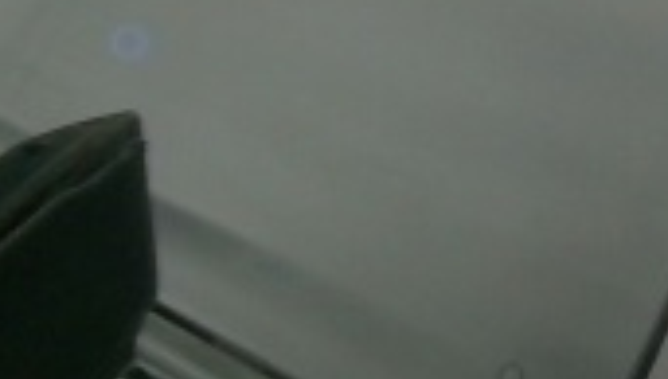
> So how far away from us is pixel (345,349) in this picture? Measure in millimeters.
148 mm
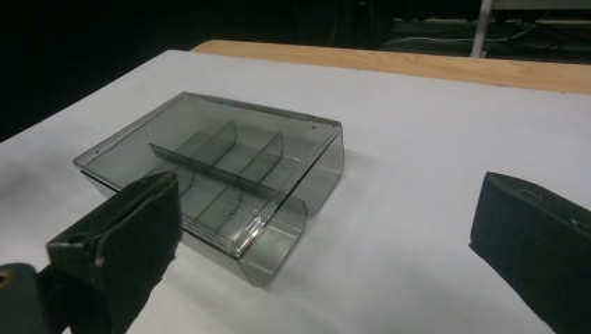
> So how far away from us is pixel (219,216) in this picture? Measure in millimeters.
234 mm
